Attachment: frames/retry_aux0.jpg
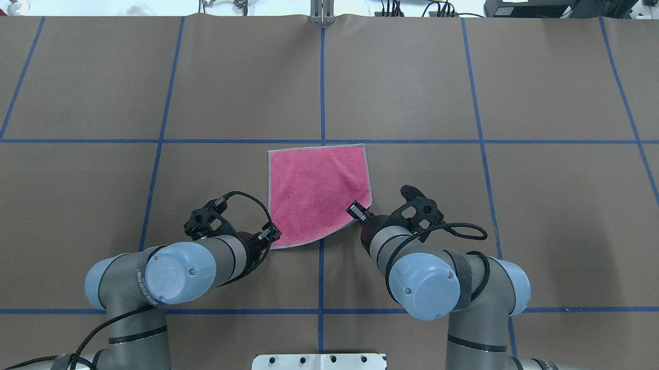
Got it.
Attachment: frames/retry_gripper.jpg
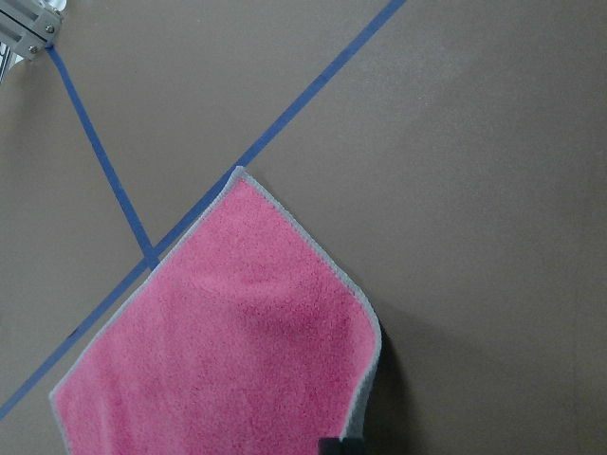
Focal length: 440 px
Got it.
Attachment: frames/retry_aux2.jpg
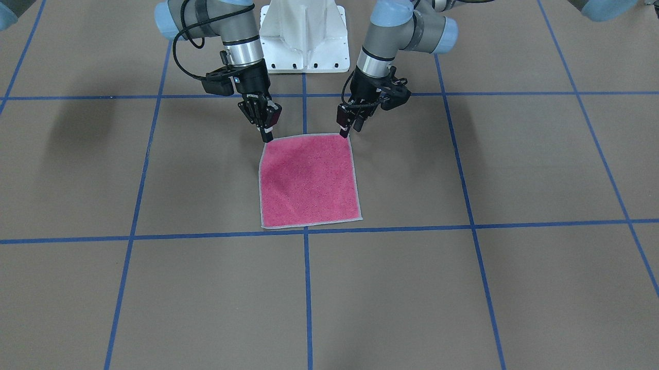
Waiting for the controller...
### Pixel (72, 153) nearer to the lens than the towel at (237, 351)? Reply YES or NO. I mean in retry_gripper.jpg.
NO.

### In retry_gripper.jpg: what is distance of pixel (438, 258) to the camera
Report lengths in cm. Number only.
23.0

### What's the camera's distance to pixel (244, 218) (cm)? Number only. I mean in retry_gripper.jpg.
30.1

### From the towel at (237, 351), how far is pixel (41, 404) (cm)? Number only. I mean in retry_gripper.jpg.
19.9

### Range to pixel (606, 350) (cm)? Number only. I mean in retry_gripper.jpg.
18.4

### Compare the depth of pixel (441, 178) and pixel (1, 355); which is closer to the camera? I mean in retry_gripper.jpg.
pixel (441, 178)

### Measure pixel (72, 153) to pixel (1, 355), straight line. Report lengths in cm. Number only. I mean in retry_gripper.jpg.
20.0

